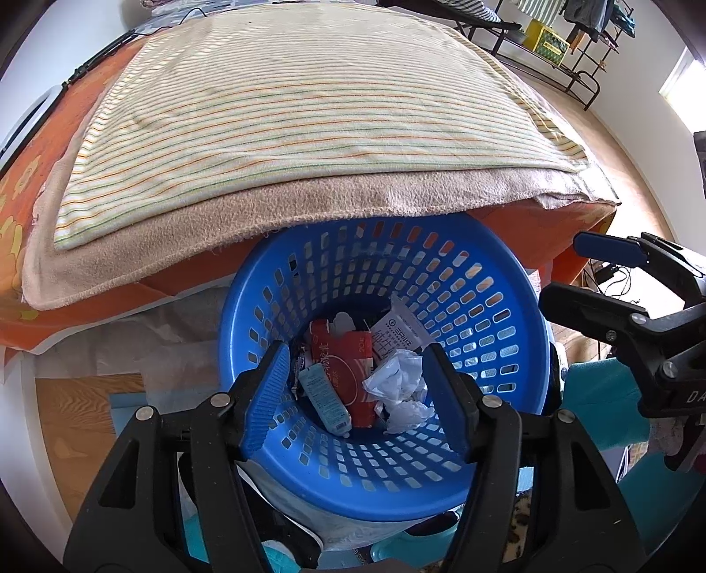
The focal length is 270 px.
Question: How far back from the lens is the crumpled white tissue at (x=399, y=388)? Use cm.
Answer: approximately 32.3 cm

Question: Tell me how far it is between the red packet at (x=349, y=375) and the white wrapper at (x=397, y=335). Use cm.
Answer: approximately 8.2 cm

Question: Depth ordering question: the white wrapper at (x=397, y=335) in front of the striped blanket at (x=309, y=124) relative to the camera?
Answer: no

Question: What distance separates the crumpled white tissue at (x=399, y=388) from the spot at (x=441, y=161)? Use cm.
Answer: approximately 27.2 cm

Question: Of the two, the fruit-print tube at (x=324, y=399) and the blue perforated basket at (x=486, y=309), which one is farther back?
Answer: the fruit-print tube

